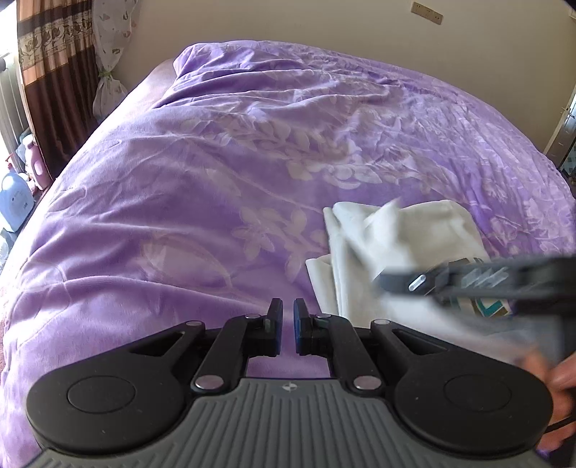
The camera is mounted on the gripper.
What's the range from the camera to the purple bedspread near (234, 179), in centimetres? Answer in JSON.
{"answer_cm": 28.2}
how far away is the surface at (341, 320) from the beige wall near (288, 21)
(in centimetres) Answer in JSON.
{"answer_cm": 173.2}
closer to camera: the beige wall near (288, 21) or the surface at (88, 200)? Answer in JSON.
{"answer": "surface at (88, 200)"}
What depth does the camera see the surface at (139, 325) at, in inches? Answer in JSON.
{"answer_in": 5.9}
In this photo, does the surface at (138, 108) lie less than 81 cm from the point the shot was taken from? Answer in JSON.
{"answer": true}
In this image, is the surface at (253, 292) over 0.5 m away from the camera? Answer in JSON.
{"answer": false}
